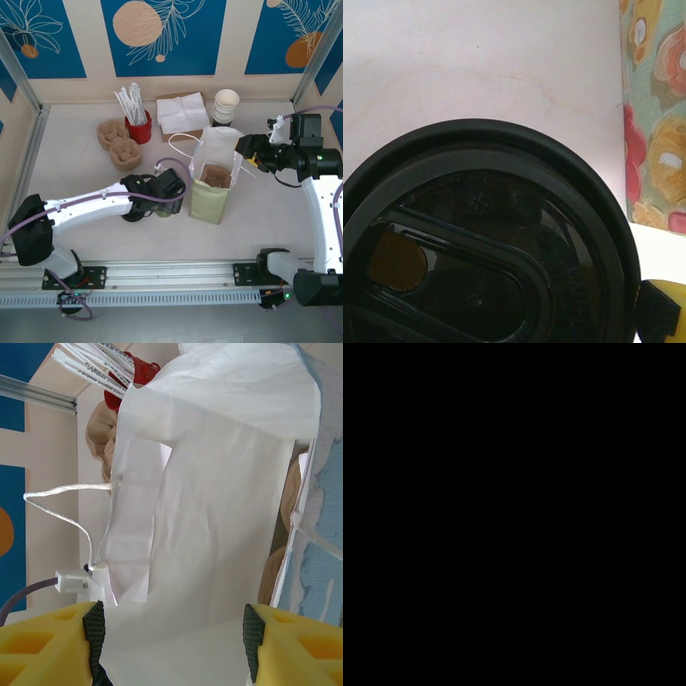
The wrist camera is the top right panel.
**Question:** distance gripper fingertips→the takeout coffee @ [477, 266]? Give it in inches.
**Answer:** 0.5

